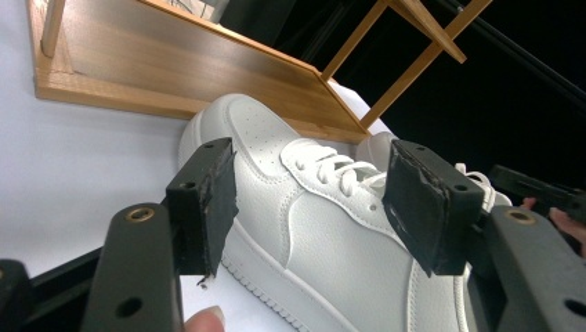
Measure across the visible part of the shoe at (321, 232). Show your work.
Physical span ≈ 11.1 cm
Edge pixels: (266, 303), (374, 167)
Span in the image = √((374 - 266)² + (303 - 167)²) = 174 px
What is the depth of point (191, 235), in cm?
7.8
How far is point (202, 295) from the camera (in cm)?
16.7
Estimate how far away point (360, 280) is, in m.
0.168
